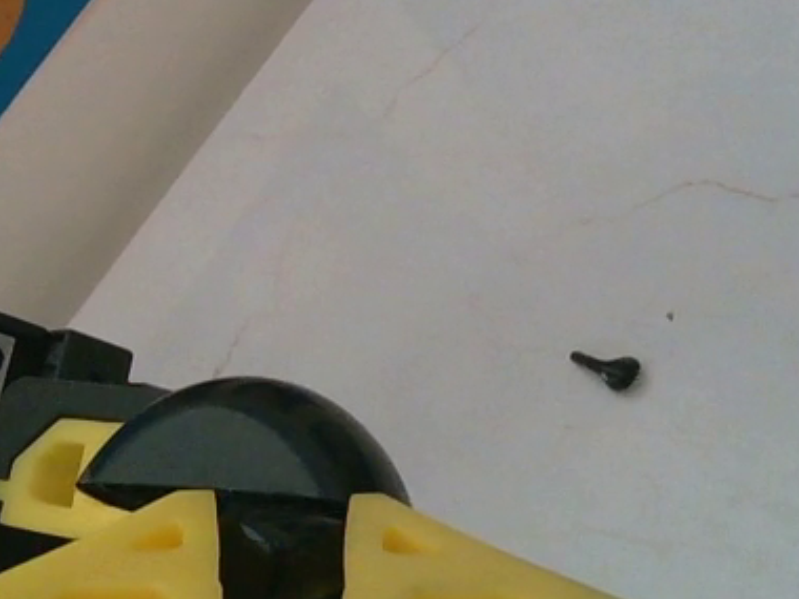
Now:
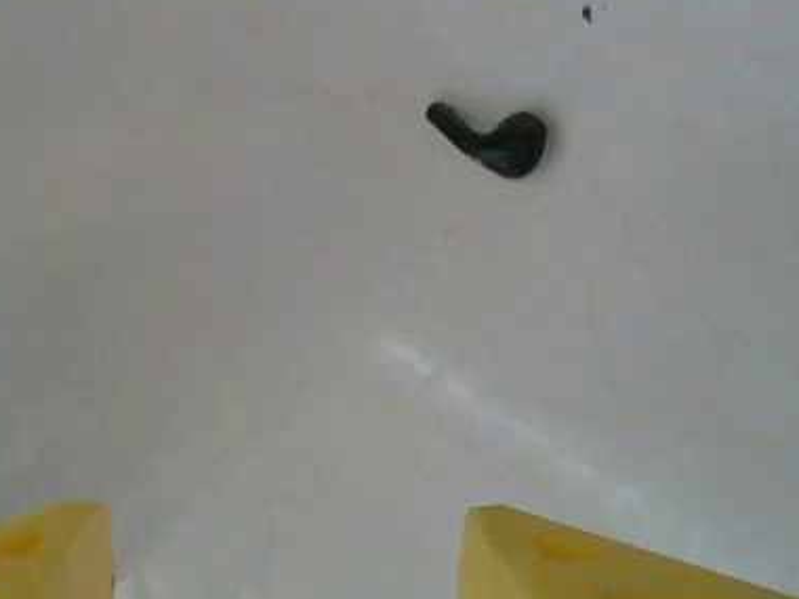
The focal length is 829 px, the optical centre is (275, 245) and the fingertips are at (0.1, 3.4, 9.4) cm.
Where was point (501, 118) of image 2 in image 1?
[617, 357]
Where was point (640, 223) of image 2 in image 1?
[687, 423]
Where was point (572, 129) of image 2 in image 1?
[652, 372]
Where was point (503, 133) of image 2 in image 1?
[617, 362]
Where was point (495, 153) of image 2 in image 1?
[611, 370]
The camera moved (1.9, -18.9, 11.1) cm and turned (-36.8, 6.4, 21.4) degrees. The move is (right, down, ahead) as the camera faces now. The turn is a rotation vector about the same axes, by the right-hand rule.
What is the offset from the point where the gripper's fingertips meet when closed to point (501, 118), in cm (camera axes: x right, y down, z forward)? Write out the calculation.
Same point in image 1: (617, 357)
Lens distortion: small
With the camera's turn undone = (617, 357) rotated by (36.8, -6.4, -21.4) degrees = (472, -342)
Disparity in y = -342 - 118 = -460 px
Pixels from centre = -342 - 245 = -587 px
Depth = (focal length × move down - pixels from centre × move ahead) / disparity = (829 × (-18.9) - (-587) × 11.1) / (-460) = (-15668.1 - (-6515.7)) / (-460) = -9152.4 / (-460) = 19.9 cm
Right of the camera = (x - centre x) × depth / focal length = (501 - 275) × 19.9 / 829 = 5.4 cm
Down from the camera = (y - centre y) × depth / focal length = (118 - 245) × 19.9 / 829 = -3.0 cm
From the fingertips = (right, down, depth) - fingertips = (5.4, -3.0, 19.9) - (0.1, 3.4, 9.4) = (5.3, -6.4, 10.5) cm
Would the fingertips close on that exact spot? no
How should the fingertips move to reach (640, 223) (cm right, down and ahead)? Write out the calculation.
Same point in image 1: (687, 423)
Lens distortion: small
With the camera's turn undone = (687, 423) rotated by (36.8, -6.4, -21.4) degrees = (555, -287)
Disparity in y = -287 - 223 = -510 px
Pixels from centre = -287 - 245 = -532 px
Depth = (focal length × move down - pixels from centre × move ahead) / disparity = (829 × (-18.9) - (-532) × 11.1) / (-510) = (-15668.1 - (-5905.2)) / (-510) = -9762.9 / (-510) = 19.1 cm
Right of the camera = (x - centre x) × depth / focal length = (640 - 275) × 19.1 / 829 = 8.4 cm
Down from the camera = (y - centre y) × depth / focal length = (223 - 245) × 19.1 / 829 = -0.5 cm
From the fingertips = (right, down, depth) - fingertips = (8.4, -0.5, 19.1) - (0.1, 3.4, 9.4) = (8.3, -3.9, 9.7) cm
Would the fingertips close on that exact spot? no
